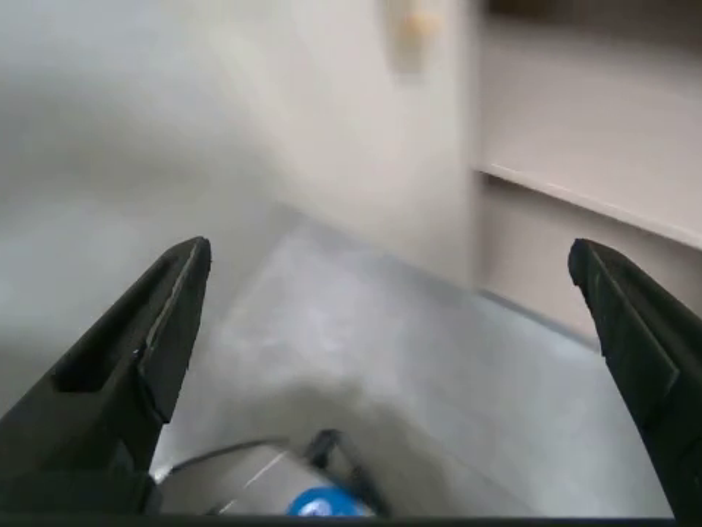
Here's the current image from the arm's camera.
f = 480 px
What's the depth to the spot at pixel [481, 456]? 73.5 centimetres
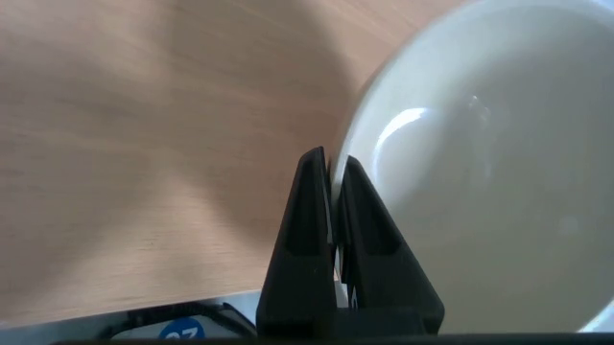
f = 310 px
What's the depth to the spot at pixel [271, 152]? 15.4 centimetres
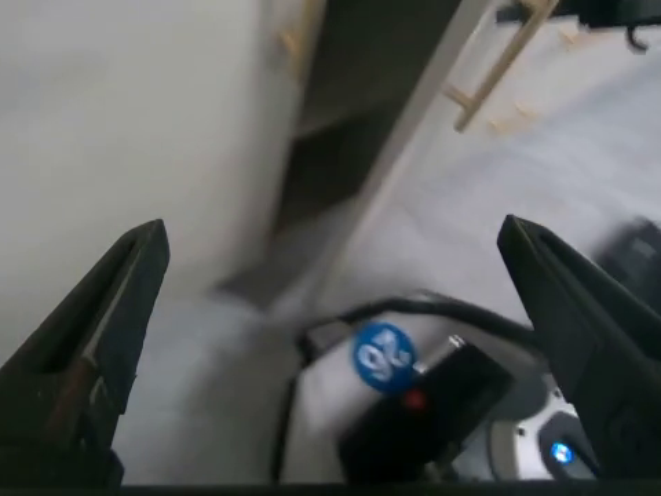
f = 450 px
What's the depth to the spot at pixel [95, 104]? 30.6 centimetres
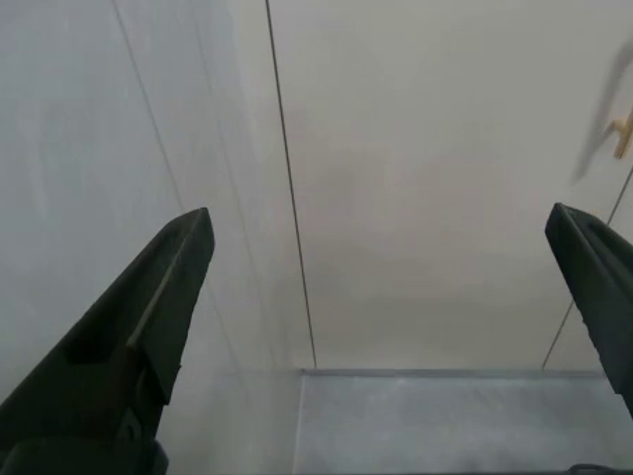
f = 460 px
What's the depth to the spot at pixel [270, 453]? 60.6 centimetres
